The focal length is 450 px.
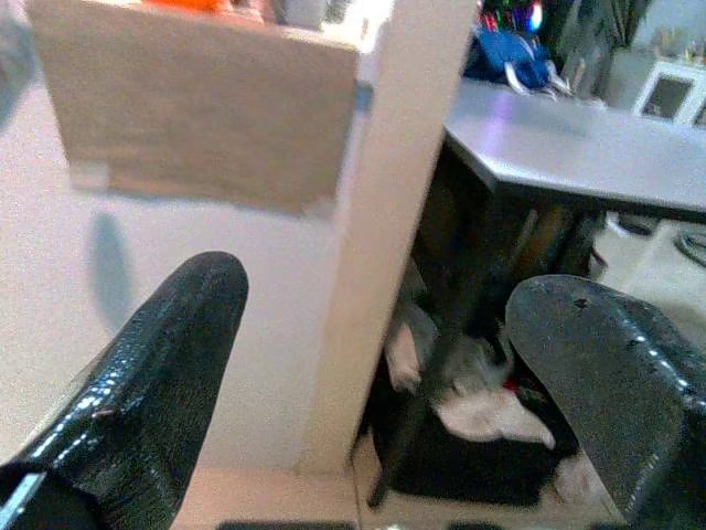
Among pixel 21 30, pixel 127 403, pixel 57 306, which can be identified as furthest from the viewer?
pixel 57 306

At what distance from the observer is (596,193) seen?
0.452 meters

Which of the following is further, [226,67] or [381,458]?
[381,458]

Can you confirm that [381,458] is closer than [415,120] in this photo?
No

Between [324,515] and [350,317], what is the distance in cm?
42.9

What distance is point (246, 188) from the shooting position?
53.6 cm

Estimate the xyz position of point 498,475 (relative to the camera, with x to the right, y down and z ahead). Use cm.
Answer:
(28.4, 42.1, 87.1)

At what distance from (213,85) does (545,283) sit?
1.493 ft

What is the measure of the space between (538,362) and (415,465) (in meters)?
0.850

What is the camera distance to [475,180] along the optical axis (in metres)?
0.530

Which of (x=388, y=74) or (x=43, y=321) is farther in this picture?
(x=43, y=321)

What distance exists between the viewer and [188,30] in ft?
1.432

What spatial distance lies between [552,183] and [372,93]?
211 mm

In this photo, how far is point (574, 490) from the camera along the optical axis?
942 millimetres

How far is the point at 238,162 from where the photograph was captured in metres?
0.517

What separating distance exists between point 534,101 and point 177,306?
1074 millimetres

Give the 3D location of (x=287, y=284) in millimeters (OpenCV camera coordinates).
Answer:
(-92, 34, 629)

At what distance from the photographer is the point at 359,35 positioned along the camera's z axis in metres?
0.473

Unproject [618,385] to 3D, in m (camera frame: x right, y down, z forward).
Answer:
(0.042, 0.020, 0.071)

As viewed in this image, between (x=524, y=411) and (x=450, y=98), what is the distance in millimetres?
630

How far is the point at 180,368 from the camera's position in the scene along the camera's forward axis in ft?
0.220

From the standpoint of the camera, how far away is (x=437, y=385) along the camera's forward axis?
0.677 meters

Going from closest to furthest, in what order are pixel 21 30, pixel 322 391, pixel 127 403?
pixel 127 403, pixel 21 30, pixel 322 391
